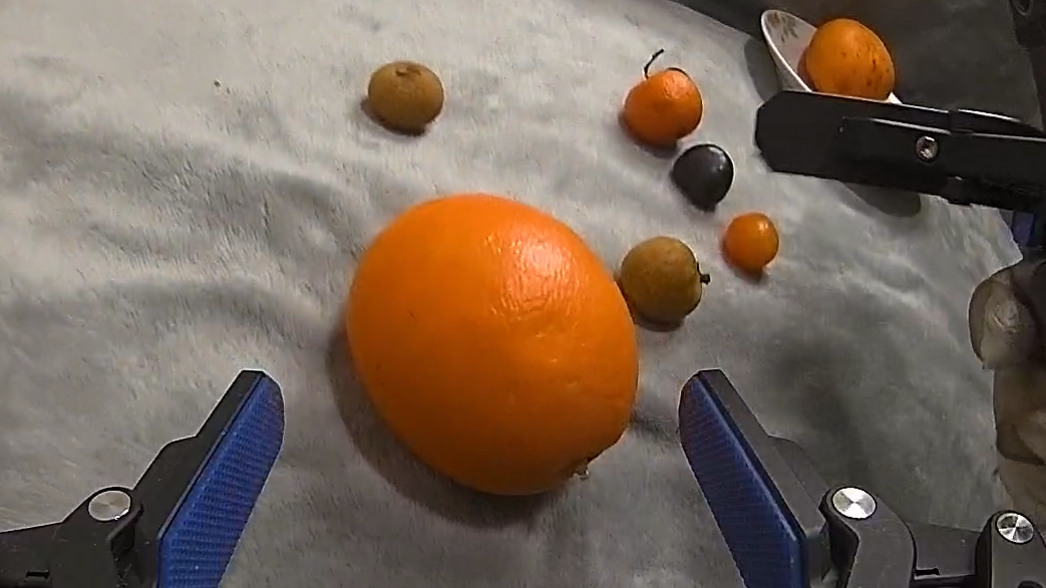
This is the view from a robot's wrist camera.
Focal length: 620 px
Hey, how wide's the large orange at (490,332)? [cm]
5.8 centimetres or so.
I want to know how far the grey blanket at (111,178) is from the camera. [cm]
It's about 15.8 centimetres away.
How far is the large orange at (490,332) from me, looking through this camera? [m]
Roughly 0.113 metres.
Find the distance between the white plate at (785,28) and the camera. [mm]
Maybe 421 millimetres.
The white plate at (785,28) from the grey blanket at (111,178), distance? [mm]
Roughly 452 millimetres.
